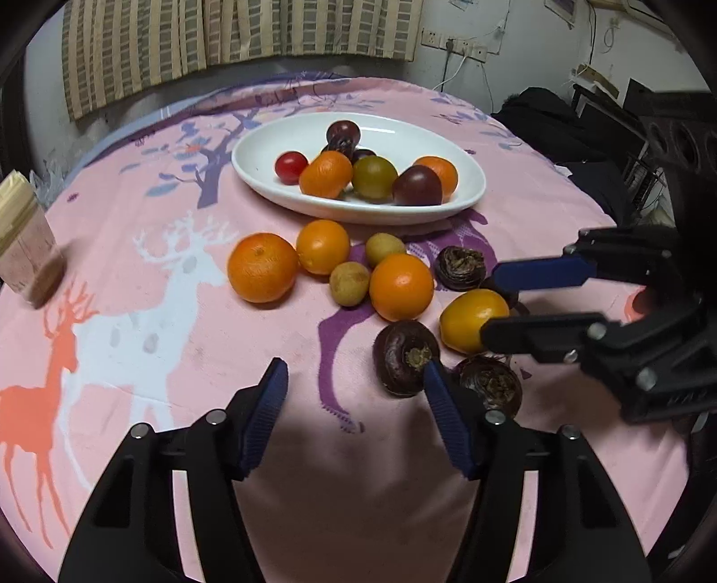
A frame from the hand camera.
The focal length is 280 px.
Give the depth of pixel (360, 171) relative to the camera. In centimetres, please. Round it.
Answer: 21 cm from the camera.
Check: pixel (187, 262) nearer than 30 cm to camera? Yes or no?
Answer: Yes
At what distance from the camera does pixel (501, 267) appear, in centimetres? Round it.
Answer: I'd say 13 cm.
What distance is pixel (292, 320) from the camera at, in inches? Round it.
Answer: Looks like 6 in.
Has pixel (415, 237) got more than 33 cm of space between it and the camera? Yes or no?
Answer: No
